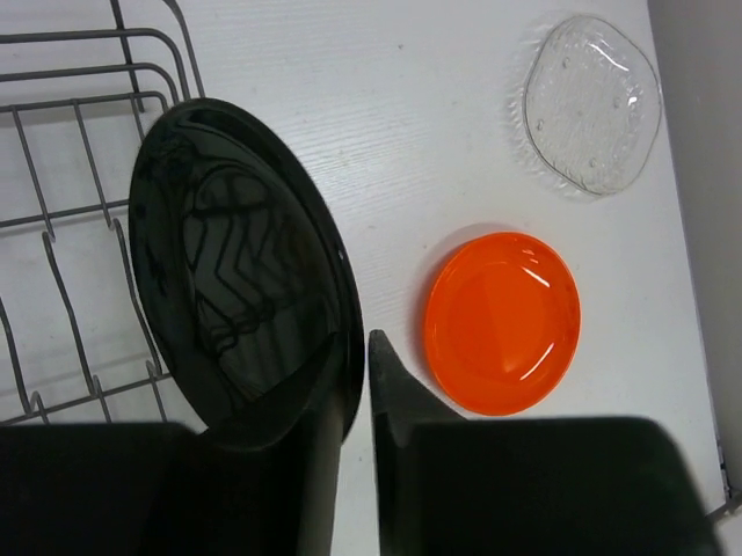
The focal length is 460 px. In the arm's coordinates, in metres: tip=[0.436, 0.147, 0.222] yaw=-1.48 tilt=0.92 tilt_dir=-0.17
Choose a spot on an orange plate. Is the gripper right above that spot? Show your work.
Orange plate: pixel (503, 304)
Going straight down, the gripper lands at: (357, 340)
Error right in the image ≈ 0.182 m
Error up in the image ≈ -0.001 m
Image right, in the arm's axes = (cos(yaw), sin(yaw)) = (cos(-1.48), sin(-1.48)) = (0.091, -0.996)
Image up, in the arm's axes = (-sin(yaw), cos(yaw)) = (0.996, 0.091)
Move = error right × image right + error up × image up = 0.182 × (0.091, -0.996) + (-0.001) × (0.996, 0.091) = (0.016, -0.181) m
Target = tip + move = (0.436, 0.147) + (0.016, -0.181) = (0.452, -0.034) m
Length of the move = √(0.016² + (-0.181)²) = 0.182 m
Lined up (within 0.02 m)? 0.182 ≥ 0.02, so no
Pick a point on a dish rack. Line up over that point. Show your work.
Dish rack: pixel (143, 99)
Going straight down, the gripper lands at: (357, 340)
Error right in the image ≈ -0.089 m
Error up in the image ≈ 0.139 m
Image right, in the arm's axes = (cos(yaw), sin(yaw)) = (cos(-1.48), sin(-1.48)) = (0.091, -0.996)
Image up, in the arm's axes = (-sin(yaw), cos(yaw)) = (0.996, 0.091)
Move = error right × image right + error up × image up = -0.089 × (0.091, -0.996) + 0.139 × (0.996, 0.091) = (0.130, 0.101) m
Target = tip + move = (0.436, 0.147) + (0.130, 0.101) = (0.566, 0.248) m
Length of the move = √(0.130² + 0.101²) = 0.165 m
Lined up before the move (within 0.02 m)? 0.165 ≥ 0.02, so no
